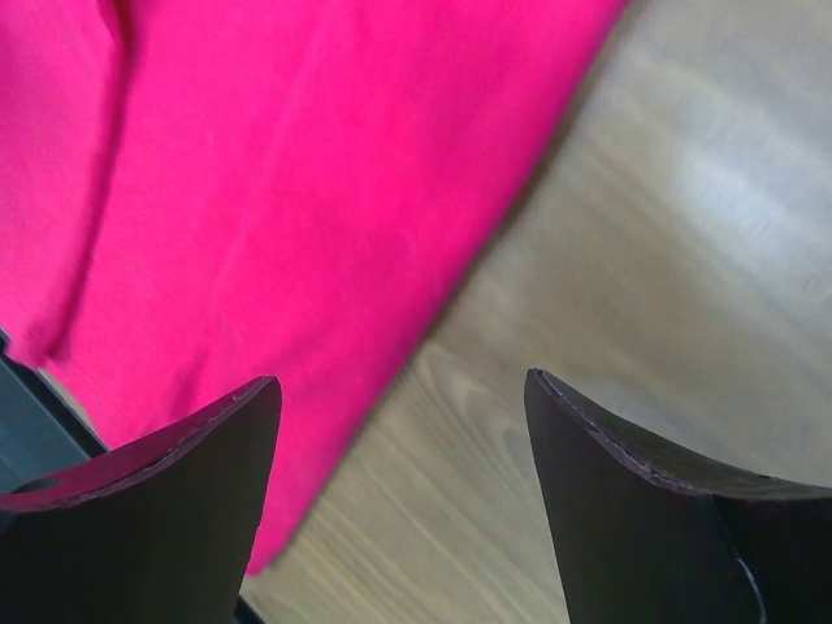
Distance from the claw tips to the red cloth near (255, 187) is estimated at 110 mm.
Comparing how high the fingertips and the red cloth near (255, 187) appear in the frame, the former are lower.
